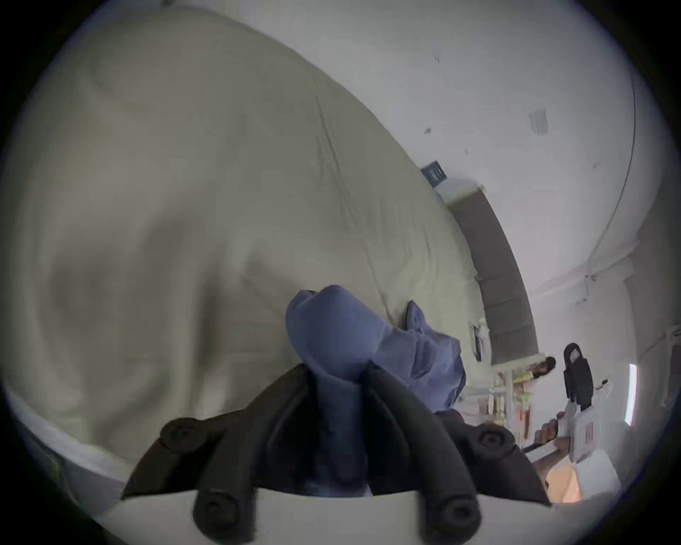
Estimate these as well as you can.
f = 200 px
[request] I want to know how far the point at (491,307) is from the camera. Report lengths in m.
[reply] ~0.90 m
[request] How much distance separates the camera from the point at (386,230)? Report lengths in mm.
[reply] ~352 mm
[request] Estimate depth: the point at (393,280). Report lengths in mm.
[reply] ~311 mm
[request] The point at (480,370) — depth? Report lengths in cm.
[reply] ~68 cm
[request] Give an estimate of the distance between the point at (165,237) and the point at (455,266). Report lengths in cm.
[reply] ~86 cm
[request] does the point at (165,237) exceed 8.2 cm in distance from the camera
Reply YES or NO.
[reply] YES
